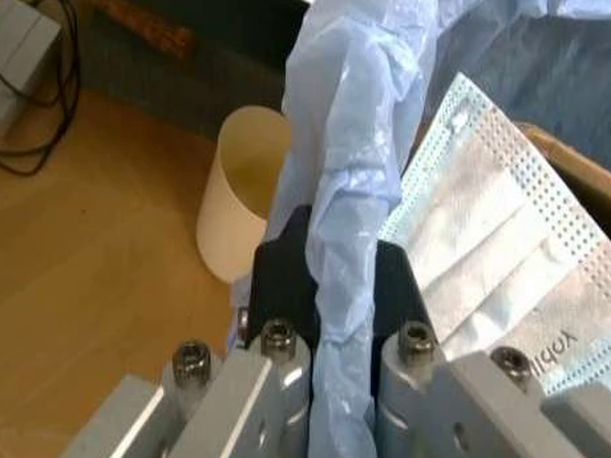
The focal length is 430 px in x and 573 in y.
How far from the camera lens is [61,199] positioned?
0.88 m

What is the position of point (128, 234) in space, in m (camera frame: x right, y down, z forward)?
(-0.383, 0.009, 0.916)

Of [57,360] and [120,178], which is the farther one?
[120,178]

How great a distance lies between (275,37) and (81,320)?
0.77 m

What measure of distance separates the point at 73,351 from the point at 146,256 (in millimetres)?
206

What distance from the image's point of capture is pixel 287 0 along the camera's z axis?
182 millimetres

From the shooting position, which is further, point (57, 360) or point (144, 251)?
point (144, 251)

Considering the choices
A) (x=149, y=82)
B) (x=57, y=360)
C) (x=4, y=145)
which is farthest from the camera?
(x=149, y=82)

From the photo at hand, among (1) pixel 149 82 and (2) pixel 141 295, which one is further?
(1) pixel 149 82

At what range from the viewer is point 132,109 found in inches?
41.04

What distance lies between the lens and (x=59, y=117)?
3.100 ft

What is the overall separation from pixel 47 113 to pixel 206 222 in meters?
0.42

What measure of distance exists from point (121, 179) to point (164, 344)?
306 mm

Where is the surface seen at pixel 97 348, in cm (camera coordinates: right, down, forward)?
(-39.4, 17.0, 79.8)

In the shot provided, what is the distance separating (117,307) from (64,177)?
9.84 inches

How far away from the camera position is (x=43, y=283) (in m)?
0.80

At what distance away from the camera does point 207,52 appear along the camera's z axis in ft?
3.39

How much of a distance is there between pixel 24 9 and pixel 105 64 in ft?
0.66

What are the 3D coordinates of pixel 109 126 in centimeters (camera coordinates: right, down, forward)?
(-46.1, -18.0, 99.6)

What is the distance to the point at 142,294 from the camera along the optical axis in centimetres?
88.1

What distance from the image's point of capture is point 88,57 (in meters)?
0.98

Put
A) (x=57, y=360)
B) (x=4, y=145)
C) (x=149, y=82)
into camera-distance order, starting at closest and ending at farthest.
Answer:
(x=57, y=360)
(x=4, y=145)
(x=149, y=82)

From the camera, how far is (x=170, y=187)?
1010mm
